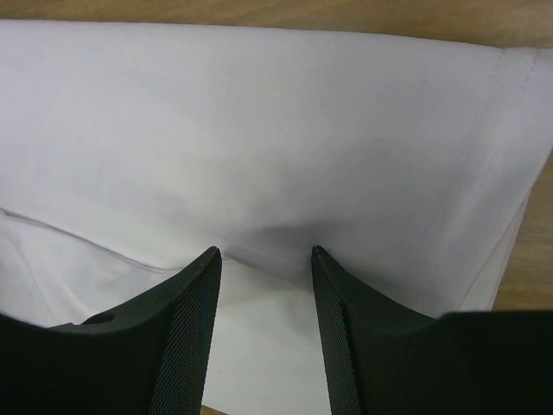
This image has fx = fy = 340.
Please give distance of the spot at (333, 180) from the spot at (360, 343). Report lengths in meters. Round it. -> about 0.08m
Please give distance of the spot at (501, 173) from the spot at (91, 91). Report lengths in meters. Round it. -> about 0.18m
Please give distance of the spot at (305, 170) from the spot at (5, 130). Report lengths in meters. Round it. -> about 0.19m
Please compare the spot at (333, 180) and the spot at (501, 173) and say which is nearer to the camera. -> the spot at (501, 173)
